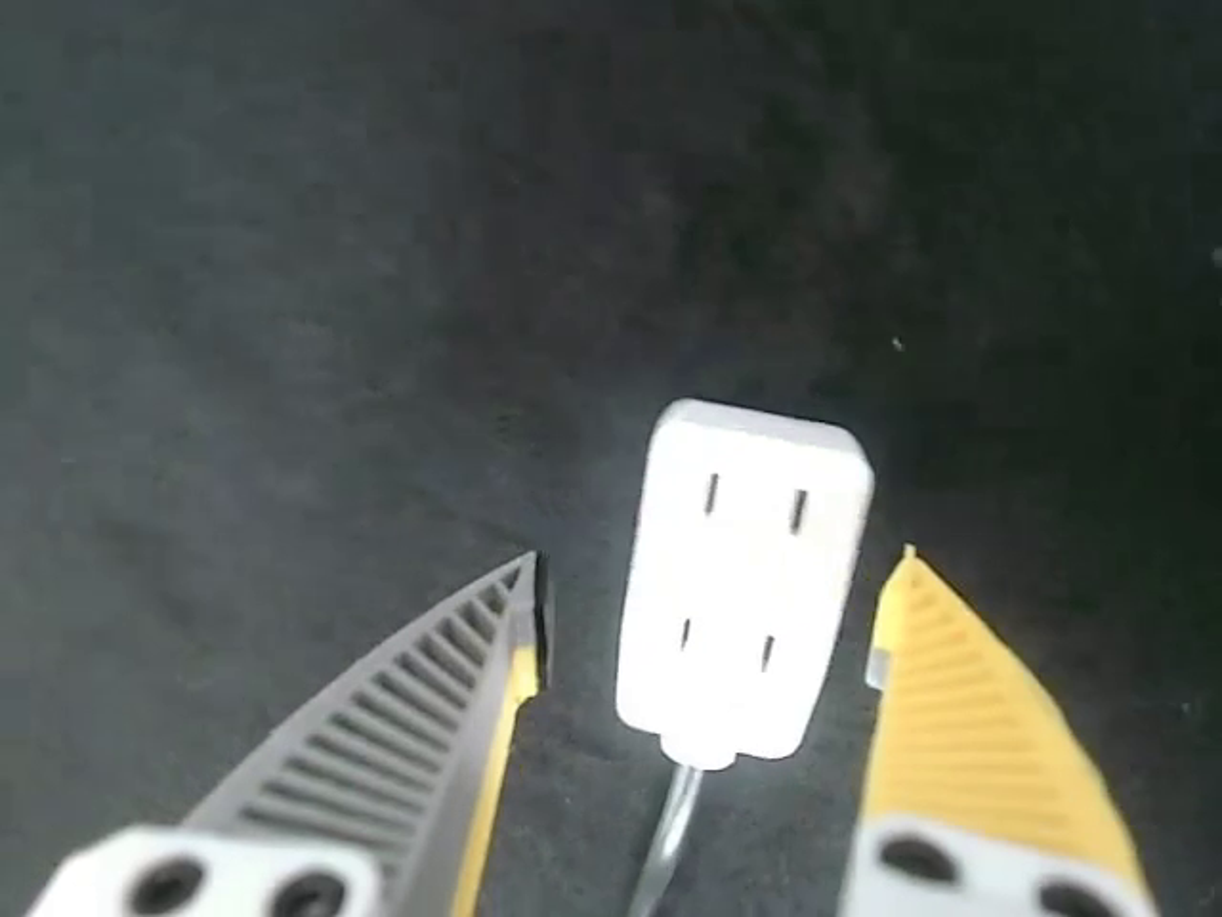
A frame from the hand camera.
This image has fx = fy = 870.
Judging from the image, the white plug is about 2 inches long.
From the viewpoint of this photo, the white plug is 5 inches away.
